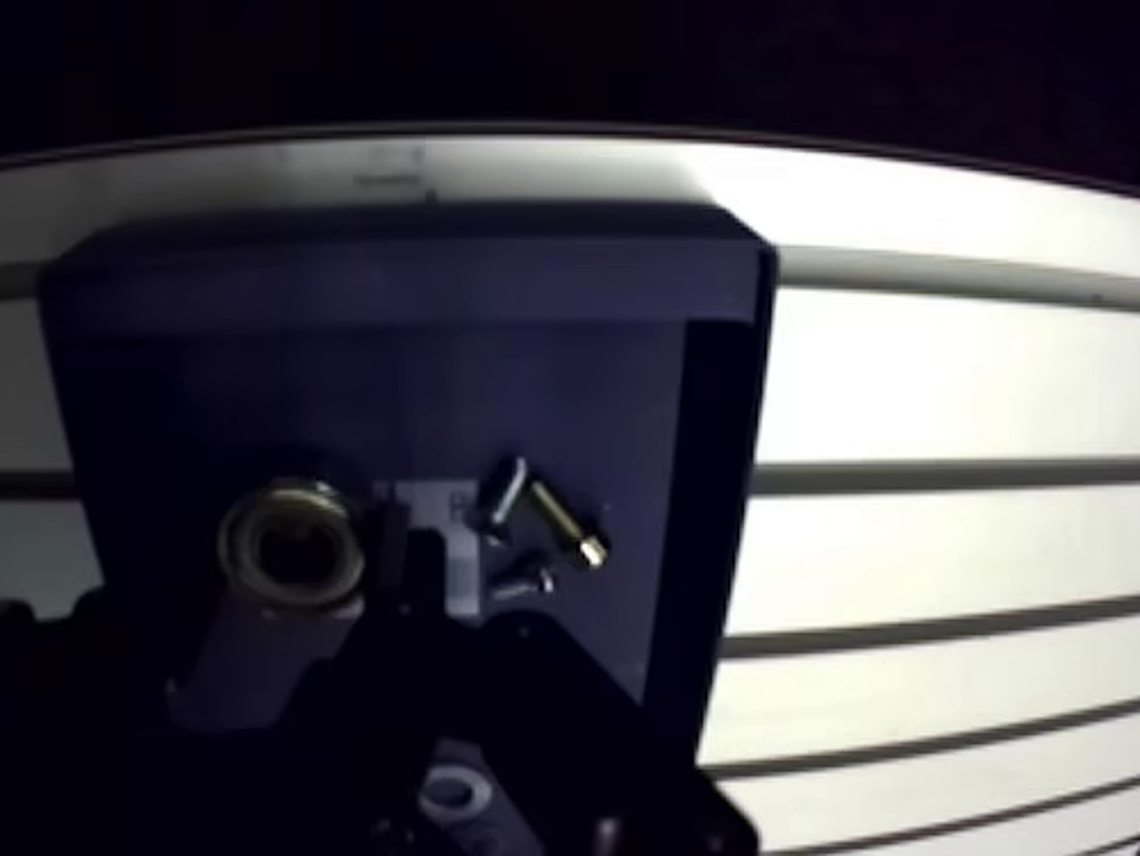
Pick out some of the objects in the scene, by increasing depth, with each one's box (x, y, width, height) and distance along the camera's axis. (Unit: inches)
1. brass bolt: [530, 478, 80, 91], 7.0 in
2. metal bearing ring: [218, 480, 146, 132], 7.1 in

